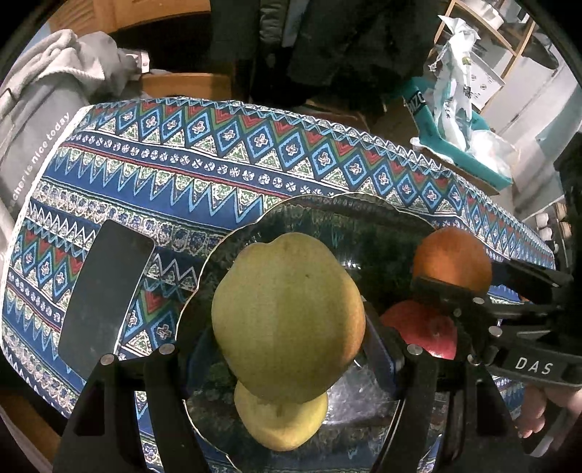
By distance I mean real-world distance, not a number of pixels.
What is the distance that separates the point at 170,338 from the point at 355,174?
240 mm

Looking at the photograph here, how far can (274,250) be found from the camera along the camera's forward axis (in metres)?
0.088

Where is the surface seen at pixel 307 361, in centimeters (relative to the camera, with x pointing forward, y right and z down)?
(7.4, 0.7, 4.2)

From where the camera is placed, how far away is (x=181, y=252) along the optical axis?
184mm

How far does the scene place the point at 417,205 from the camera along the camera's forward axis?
0.227 metres

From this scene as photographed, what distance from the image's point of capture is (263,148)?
0.215 meters

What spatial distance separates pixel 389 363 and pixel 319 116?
67.7 centimetres

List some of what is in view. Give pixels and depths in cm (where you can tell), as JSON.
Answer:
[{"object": "green mango", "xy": [287, 313], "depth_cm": 7.5}, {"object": "dark glass plate", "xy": [233, 255]}, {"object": "yellow fruit", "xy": [280, 426], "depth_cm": 9.2}]

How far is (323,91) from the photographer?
0.581 meters

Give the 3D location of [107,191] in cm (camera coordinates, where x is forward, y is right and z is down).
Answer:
(17.7, -19.6, -5.8)

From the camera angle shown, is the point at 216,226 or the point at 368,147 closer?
the point at 216,226

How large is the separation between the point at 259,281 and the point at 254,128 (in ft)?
0.635

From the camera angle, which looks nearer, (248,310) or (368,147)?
(248,310)

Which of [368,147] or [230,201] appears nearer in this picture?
[230,201]

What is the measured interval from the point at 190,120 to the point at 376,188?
22.1 centimetres

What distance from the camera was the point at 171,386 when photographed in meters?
0.053

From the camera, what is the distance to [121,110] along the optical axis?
0.610 feet

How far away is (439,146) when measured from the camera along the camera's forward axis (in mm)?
338
